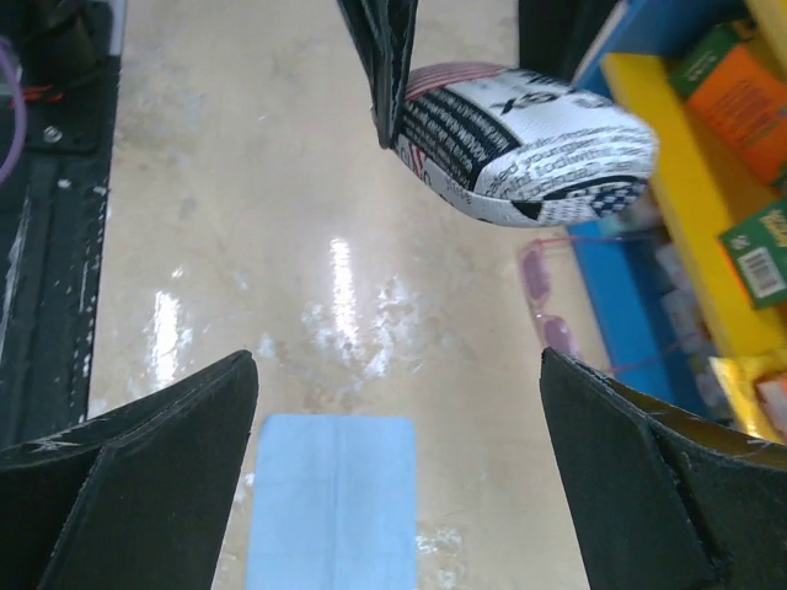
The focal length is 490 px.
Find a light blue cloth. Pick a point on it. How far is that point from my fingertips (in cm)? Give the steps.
Where the fingertips would meet: pixel (398, 360), depth ≈ 14.9 cm
Light blue cloth: pixel (335, 479), depth ≈ 40.4 cm
Ahead = object depth − fingertip depth = 40.4 − 14.9 = 25.5 cm
Right of the fingertips ≈ -5.6 cm
Down from the fingertips ≈ 13.1 cm
Total distance = √(ahead² + right² + down²) = √(25.5² + (-5.6)² + 13.1²) = 29.2 cm
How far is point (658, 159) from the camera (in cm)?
43.1
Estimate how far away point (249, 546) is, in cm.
37.2
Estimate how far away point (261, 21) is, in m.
0.574
